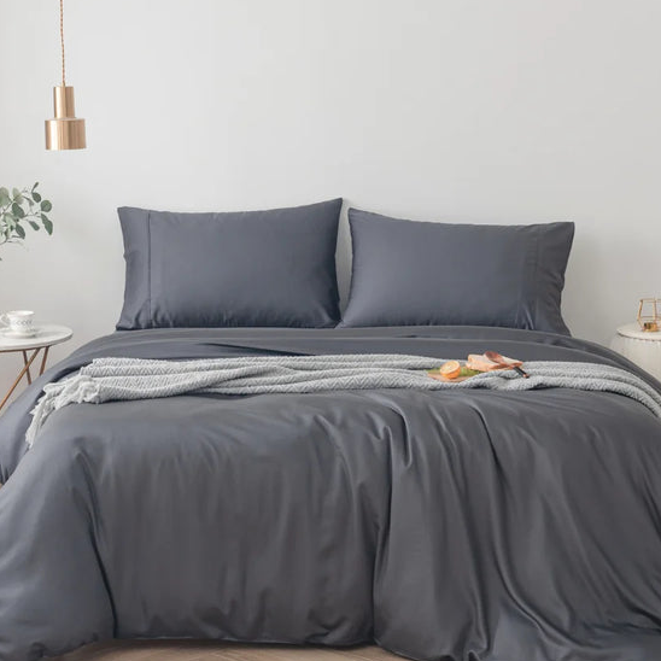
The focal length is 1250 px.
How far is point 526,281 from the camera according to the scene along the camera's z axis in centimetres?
462

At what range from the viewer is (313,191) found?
508cm

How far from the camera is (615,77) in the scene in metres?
4.95

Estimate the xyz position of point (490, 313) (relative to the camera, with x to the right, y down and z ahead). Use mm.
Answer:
(583, -64, 4569)

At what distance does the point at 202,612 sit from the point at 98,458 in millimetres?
455

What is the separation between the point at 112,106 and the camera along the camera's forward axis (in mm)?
5039

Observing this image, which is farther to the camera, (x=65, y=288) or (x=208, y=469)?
(x=65, y=288)

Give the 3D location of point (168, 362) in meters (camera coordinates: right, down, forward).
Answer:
(-0.48, 0.09, 3.70)

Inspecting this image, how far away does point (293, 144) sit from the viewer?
16.6 feet

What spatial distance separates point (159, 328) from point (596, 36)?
81.4 inches

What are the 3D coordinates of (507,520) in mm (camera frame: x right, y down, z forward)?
(435, 467, 3097)

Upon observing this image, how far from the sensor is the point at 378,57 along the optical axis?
197 inches

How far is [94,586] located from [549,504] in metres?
1.12

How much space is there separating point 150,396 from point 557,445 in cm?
109

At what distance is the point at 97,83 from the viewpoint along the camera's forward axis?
5024 millimetres

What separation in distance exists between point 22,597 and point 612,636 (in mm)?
1409

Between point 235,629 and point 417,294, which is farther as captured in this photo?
point 417,294

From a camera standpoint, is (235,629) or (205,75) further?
(205,75)

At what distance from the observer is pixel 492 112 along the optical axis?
500cm

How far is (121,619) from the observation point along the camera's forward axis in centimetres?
310

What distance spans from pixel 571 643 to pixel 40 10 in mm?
3306
